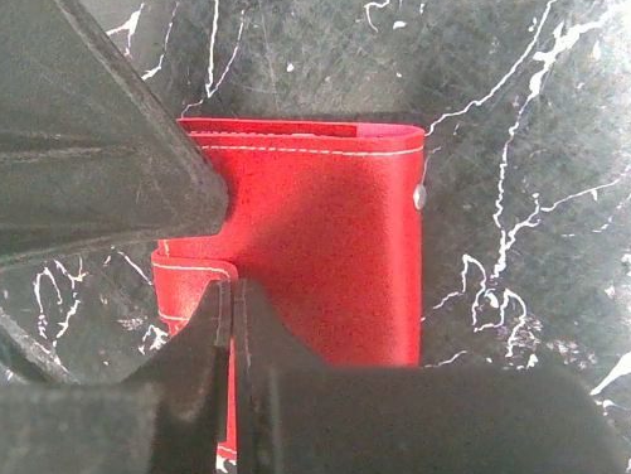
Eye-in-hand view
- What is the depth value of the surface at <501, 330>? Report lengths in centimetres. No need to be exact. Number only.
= 15
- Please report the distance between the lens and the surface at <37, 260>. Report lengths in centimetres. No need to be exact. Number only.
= 11
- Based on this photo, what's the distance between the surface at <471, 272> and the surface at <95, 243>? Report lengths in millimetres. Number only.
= 93
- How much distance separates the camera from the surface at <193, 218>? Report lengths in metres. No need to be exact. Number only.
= 0.14
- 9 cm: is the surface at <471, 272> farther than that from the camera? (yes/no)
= yes
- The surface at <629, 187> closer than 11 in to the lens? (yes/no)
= yes
